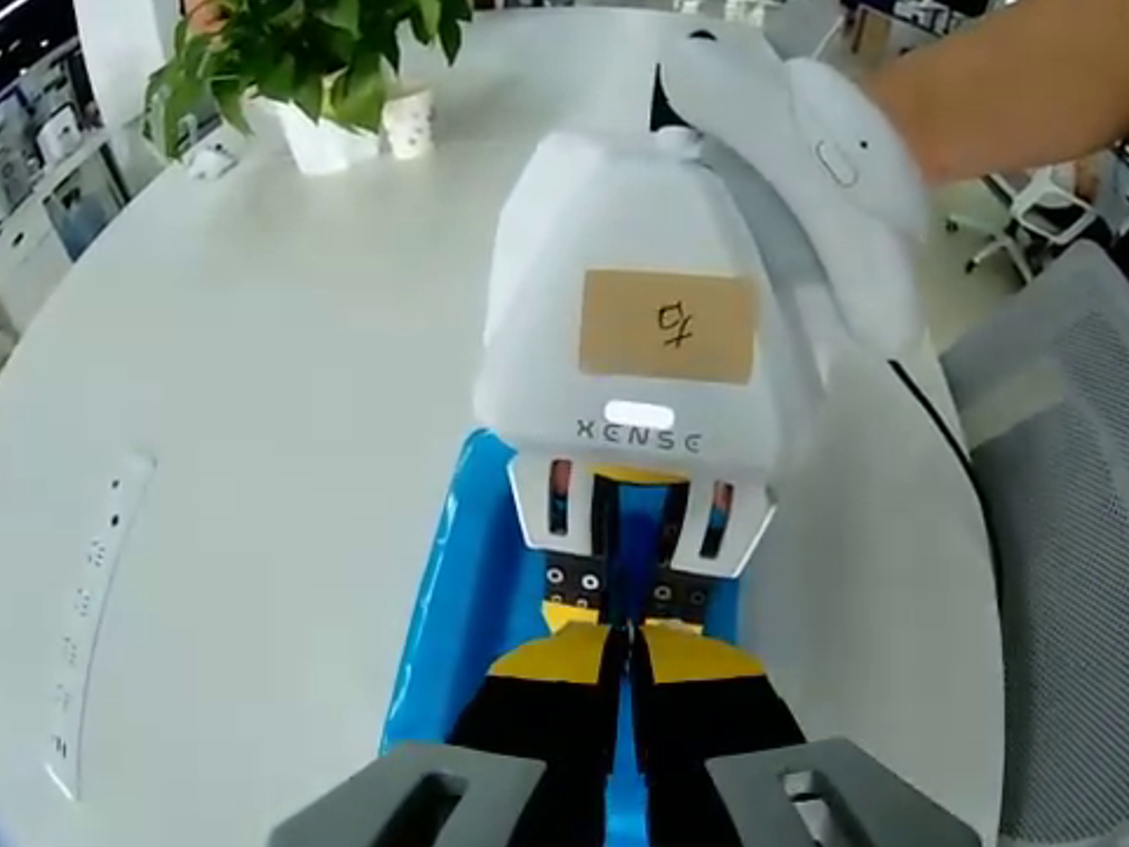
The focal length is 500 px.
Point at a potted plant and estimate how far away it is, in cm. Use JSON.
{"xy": [308, 43], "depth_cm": 30.4}
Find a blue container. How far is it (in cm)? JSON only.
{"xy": [484, 578], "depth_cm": 21.8}
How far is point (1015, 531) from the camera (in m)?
0.257
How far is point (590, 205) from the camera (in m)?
0.072
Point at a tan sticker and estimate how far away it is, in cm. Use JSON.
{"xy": [651, 324], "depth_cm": 6.9}
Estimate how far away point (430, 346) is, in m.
0.310
